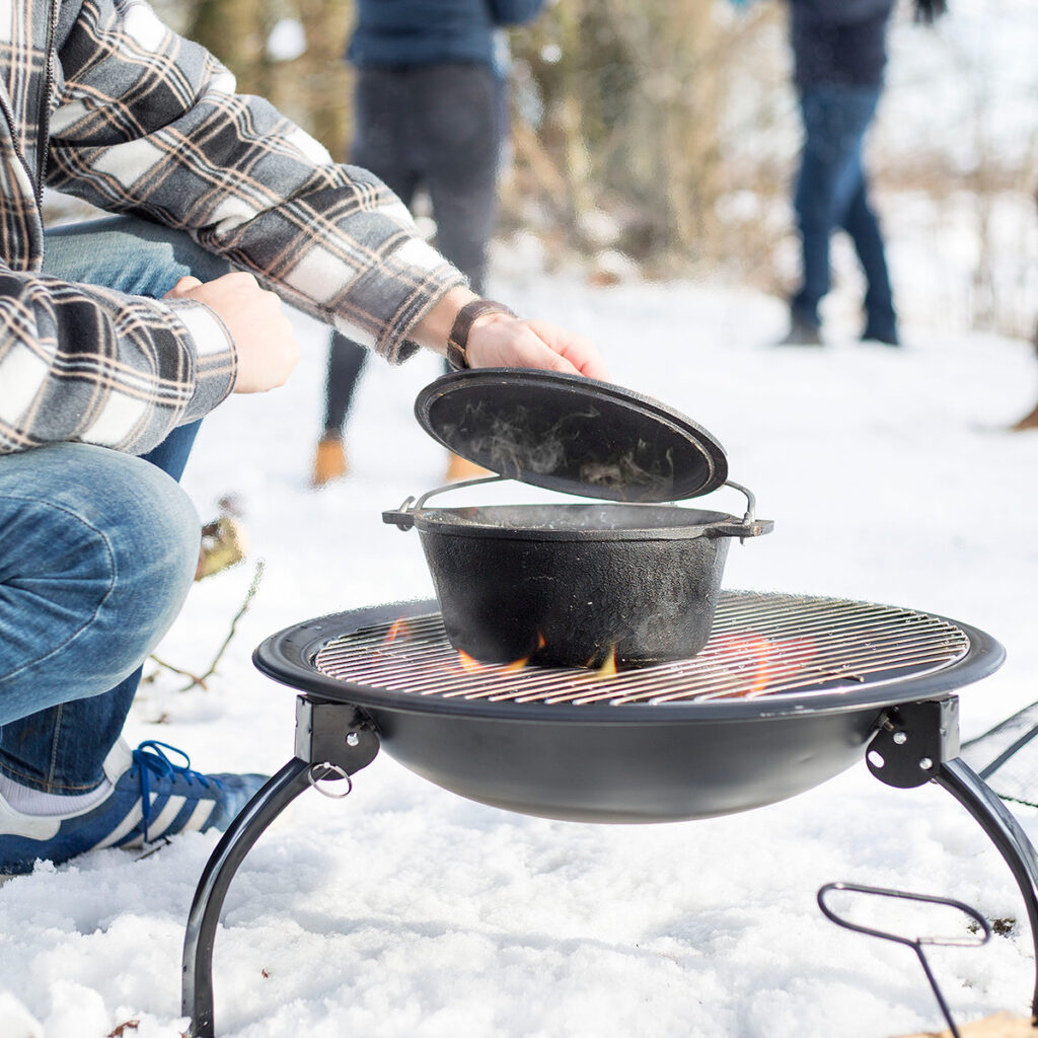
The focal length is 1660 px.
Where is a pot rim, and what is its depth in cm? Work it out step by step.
Pixel: (573, 533)
Edge pixels: (415, 521), (741, 524)
Apparent size = sqrt((741 - 415)^2 + (524 - 521)^2) = 326 px
True size: about 25.2 cm
Distance = focal length * true size / apparent size = 1660 * 25.2 / 326 = 128.3 cm
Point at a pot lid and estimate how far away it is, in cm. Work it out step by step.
Pixel: (570, 433)
Edge pixels: (418, 398), (726, 470)
Apparent size = sqrt((726 - 418)^2 + (470 - 398)^2) = 316 px
True size: about 26.9 cm
Distance = focal length * true size / apparent size = 1660 * 26.9 / 316 = 141.3 cm
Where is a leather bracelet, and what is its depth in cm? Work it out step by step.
Pixel: (467, 327)
Edge pixels: (447, 362), (489, 299)
Apparent size = sqrt((489 - 447)^2 + (362 - 299)^2) = 76 px
True size: about 6.8 cm
Distance = focal length * true size / apparent size = 1660 * 6.8 / 76 = 148.5 cm
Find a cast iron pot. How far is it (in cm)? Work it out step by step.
Pixel: (576, 577)
Edge pixels: (430, 571), (720, 580)
Apparent size = sqrt((720 - 430)^2 + (580 - 571)^2) = 290 px
True size: about 22.6 cm
Distance = focal length * true size / apparent size = 1660 * 22.6 / 290 = 129.4 cm
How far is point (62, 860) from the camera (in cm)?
149.1
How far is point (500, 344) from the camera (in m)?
1.444
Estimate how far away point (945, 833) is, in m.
1.536
